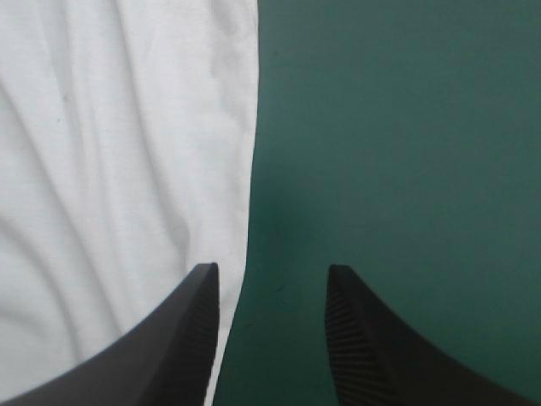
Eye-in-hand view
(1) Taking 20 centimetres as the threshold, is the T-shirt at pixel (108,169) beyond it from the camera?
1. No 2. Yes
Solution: 2
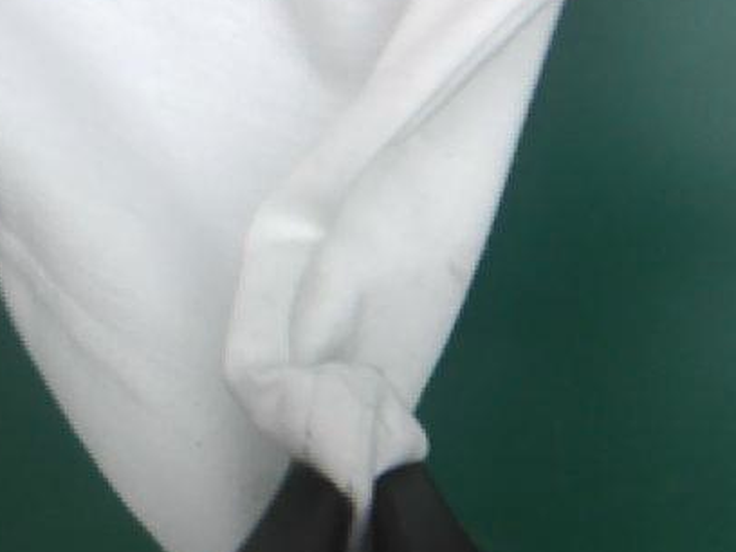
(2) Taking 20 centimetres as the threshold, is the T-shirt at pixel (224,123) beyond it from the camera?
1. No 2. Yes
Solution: 1
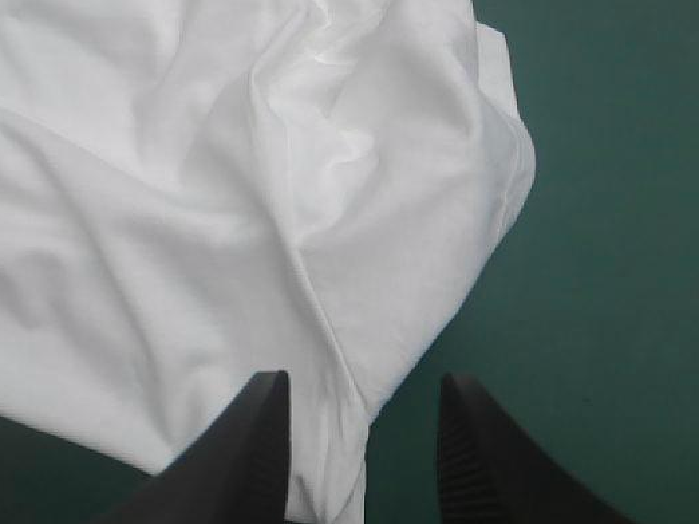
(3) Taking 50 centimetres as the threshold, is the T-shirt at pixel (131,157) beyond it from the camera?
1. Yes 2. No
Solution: 2
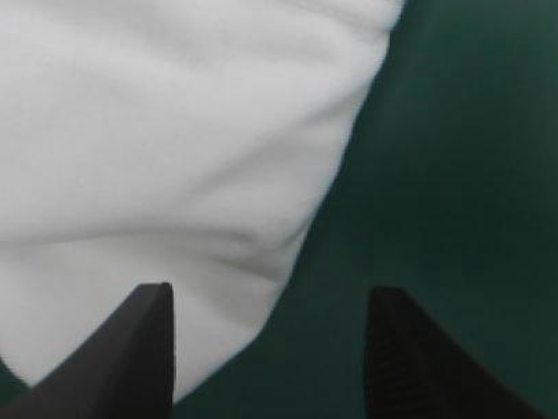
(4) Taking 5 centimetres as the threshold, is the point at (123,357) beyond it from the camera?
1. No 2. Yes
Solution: 2
